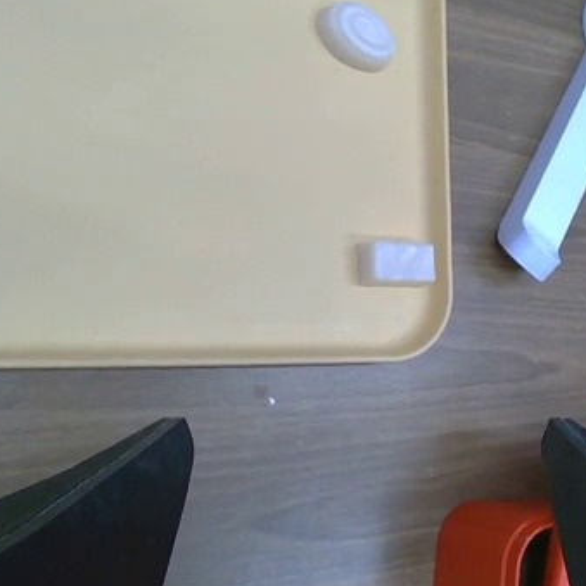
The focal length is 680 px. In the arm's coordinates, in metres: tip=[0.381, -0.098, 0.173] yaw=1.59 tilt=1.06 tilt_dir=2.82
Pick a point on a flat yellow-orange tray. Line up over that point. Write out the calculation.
Flat yellow-orange tray: at (95, 151)
Going straight down, the gripper lands at: (189, 422)
Offset right in the image ≈ -0.040 m
Offset up in the image ≈ 0.107 m
Image right, in the arm's axes = (cos(yaw), sin(yaw)) = (cos(1.59), sin(1.59)) = (-0.019, 1.000)
Image up, in the arm's axes = (-sin(yaw), cos(yaw)) = (-1.000, -0.019)
Move = offset right · image right + offset up · image up = -0.040 · (-0.019, 1.000) + 0.107 · (-1.000, -0.019) = (-0.106, -0.042) m
Target = tip + move = (0.381, -0.098) + (-0.106, -0.042) = (0.275, -0.140) m
Length of the move = √((-0.106)² + (-0.042)²) = 0.114 m
Lined up to begin with (within 0.02 m)? 0.114 ≥ 0.02, so no
